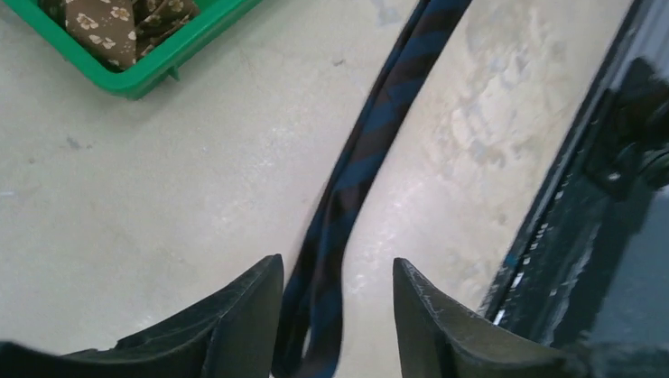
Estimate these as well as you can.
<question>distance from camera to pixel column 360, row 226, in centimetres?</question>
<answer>35.3 cm.</answer>
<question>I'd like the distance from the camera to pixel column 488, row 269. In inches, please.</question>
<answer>15.2 in.</answer>
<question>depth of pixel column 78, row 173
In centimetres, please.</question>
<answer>29.5 cm.</answer>
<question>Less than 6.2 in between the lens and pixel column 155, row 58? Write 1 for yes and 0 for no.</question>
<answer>0</answer>
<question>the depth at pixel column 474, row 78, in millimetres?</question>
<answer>413 mm.</answer>
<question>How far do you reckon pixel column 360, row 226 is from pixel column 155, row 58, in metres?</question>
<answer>0.206 m.</answer>
